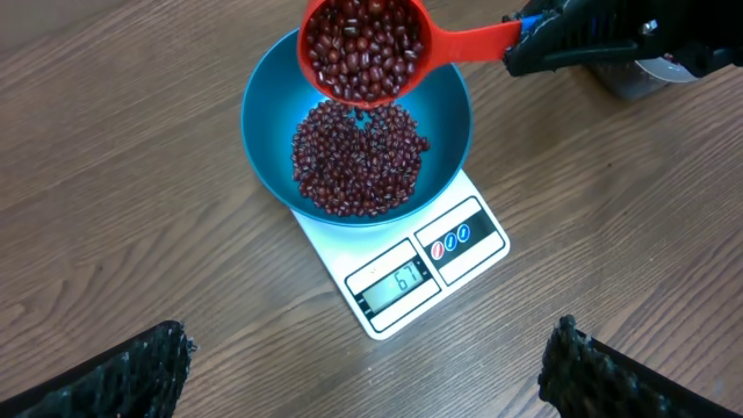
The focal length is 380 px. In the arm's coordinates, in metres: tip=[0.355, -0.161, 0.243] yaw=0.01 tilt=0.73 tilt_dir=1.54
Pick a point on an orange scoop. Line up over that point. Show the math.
Orange scoop: pixel (470, 45)
Spot straight below the gripper: (359, 324)
Offset right in the picture ~ 0.050 m
Offset up in the picture ~ 0.136 m
Picture right, in the arm's axes = (cos(yaw), sin(yaw)) = (cos(0.01), sin(0.01)) = (1.000, 0.010)
Picture up, in the arm's axes = (-sin(yaw), cos(yaw)) = (-0.010, 1.000)
Move = offset right * picture right + offset up * picture up = 0.050 * (1.000, 0.010) + 0.136 * (-0.010, 1.000) = (0.049, 0.137) m
Goal = tip + move = (0.355, -0.161) + (0.049, 0.137) = (0.404, -0.024) m
Distance to move = sqrt(0.049**2 + 0.137**2) = 0.145 m
Lined up already (within 0.02 m)? 0.145 >= 0.02, so no
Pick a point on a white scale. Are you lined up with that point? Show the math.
White scale: pixel (401, 262)
Spot straight below the gripper: (359, 324)
Offset right in the picture ~ 0.036 m
Offset up in the picture ~ 0.052 m
Picture right, in the arm's axes = (cos(yaw), sin(yaw)) = (cos(0.01), sin(0.01)) = (1.000, 0.010)
Picture up, in the arm's axes = (-sin(yaw), cos(yaw)) = (-0.010, 1.000)
Move = offset right * picture right + offset up * picture up = 0.036 * (1.000, 0.010) + 0.052 * (-0.010, 1.000) = (0.035, 0.052) m
Goal = tip + move = (0.355, -0.161) + (0.035, 0.052) = (0.390, -0.109) m
Distance to move = sqrt(0.035**2 + 0.052**2) = 0.063 m
Lined up (within 0.02 m)? 0.063 >= 0.02, so no
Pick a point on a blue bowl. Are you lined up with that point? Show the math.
Blue bowl: pixel (280, 100)
Spot straight below the gripper: (359, 324)
Offset right in the picture ~ -0.069 m
Offset up in the picture ~ 0.178 m
Picture right, in the arm's axes = (cos(yaw), sin(yaw)) = (cos(0.01), sin(0.01)) = (1.000, 0.010)
Picture up, in the arm's axes = (-sin(yaw), cos(yaw)) = (-0.010, 1.000)
Move = offset right * picture right + offset up * picture up = -0.069 * (1.000, 0.010) + 0.178 * (-0.010, 1.000) = (-0.071, 0.177) m
Goal = tip + move = (0.355, -0.161) + (-0.071, 0.177) = (0.284, 0.016) m
Distance to move = sqrt((-0.071)**2 + 0.177**2) = 0.191 m
Lined up (within 0.02 m)? 0.191 >= 0.02, so no
